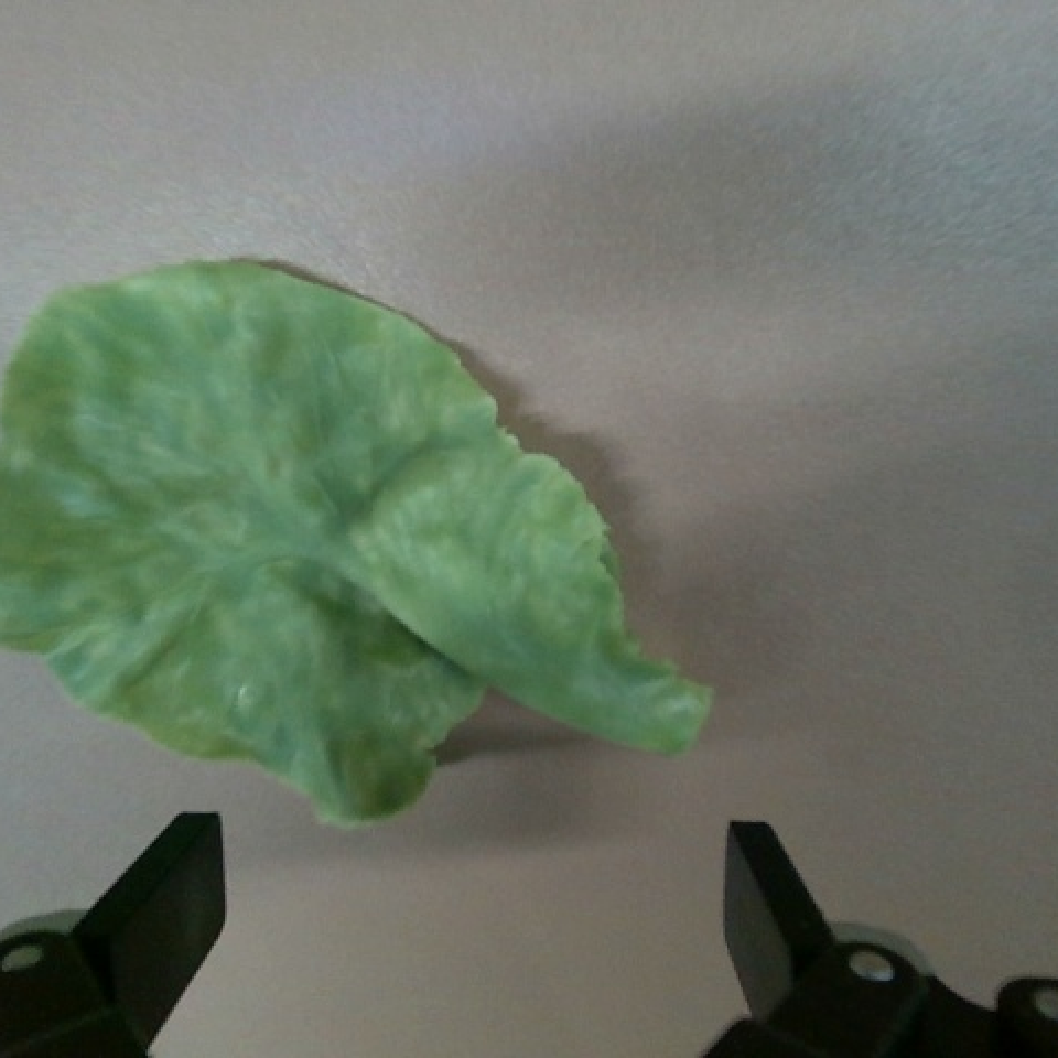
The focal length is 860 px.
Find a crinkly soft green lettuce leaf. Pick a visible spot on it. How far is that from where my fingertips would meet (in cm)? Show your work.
Where the fingertips would meet: pixel (475, 861), depth: about 16.4 cm
Crinkly soft green lettuce leaf: pixel (305, 534), depth: about 16.8 cm
Forward = object depth - fingertip depth = 16.8 - 16.4 = 0.4 cm
Right of the fingertips: about -3.4 cm
Down from the fingertips: about -6.3 cm
Distance = sqrt(forward^2 + right^2 + down^2) = sqrt(0.4^2 + (-3.4)^2 + (-6.3)^2) = 7.2 cm
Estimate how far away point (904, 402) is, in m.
0.163
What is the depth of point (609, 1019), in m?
0.209
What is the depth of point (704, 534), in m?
0.172
